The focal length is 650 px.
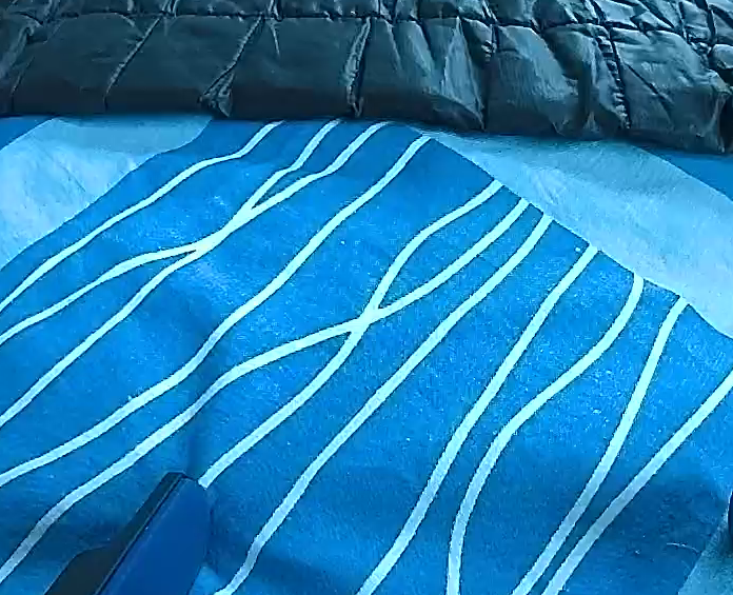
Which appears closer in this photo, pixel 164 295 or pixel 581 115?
pixel 164 295

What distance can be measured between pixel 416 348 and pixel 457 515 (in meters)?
0.035

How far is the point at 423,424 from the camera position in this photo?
0.115m

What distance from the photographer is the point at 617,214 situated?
0.147 meters

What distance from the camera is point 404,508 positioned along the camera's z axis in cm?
10.5

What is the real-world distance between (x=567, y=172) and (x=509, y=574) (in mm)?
100

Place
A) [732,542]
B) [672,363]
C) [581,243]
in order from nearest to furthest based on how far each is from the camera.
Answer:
1. [732,542]
2. [672,363]
3. [581,243]

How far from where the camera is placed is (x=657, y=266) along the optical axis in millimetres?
137

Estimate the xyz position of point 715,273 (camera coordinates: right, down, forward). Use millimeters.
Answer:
(81, -6, 136)

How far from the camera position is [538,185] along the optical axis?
15.2 centimetres

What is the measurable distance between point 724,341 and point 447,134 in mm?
86

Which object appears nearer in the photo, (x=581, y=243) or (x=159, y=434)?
(x=159, y=434)

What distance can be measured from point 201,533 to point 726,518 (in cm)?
9.3

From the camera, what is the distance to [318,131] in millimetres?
166

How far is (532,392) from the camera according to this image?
119mm

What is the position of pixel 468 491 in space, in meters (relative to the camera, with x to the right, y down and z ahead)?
(0.017, 0.033, 0.107)

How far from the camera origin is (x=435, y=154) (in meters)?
0.159

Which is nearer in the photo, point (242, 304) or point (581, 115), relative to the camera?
point (242, 304)

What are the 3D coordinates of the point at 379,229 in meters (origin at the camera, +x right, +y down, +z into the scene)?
(0.003, -0.015, 0.145)

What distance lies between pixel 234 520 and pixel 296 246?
6.3 cm

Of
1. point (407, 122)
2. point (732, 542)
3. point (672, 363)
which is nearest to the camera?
point (732, 542)

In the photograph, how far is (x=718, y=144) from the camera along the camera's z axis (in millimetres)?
156
